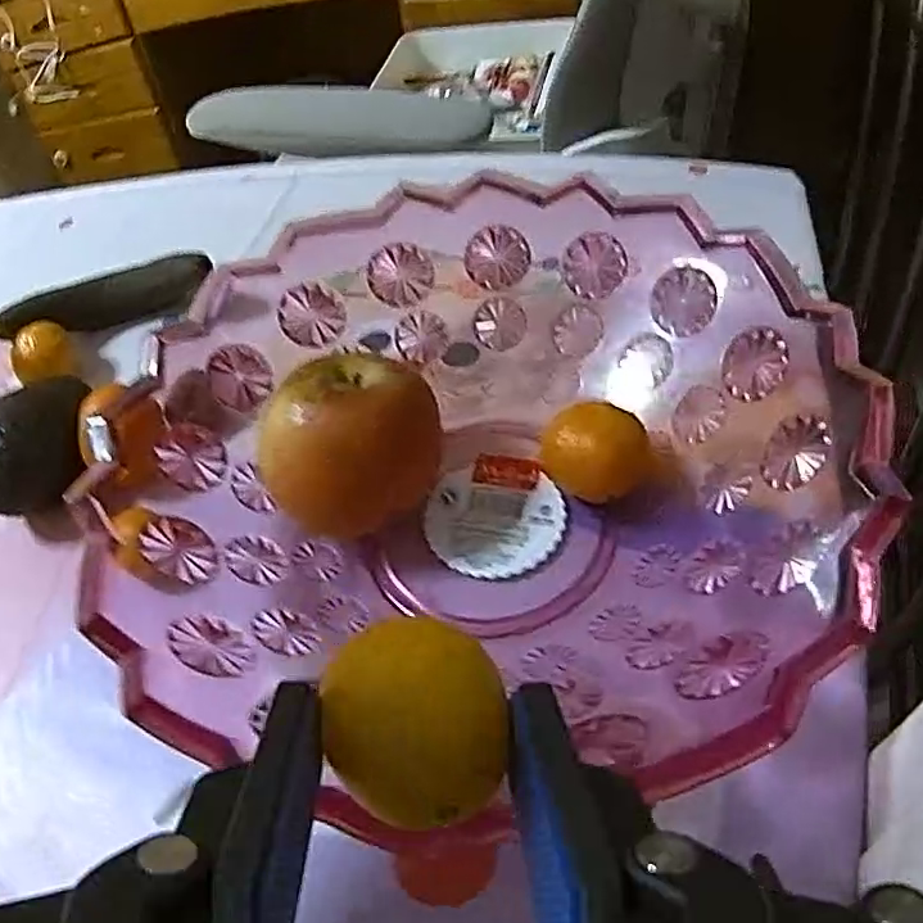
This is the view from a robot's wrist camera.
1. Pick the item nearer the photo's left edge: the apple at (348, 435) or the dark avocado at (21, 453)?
The dark avocado.
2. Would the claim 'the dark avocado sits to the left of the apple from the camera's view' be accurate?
Yes.
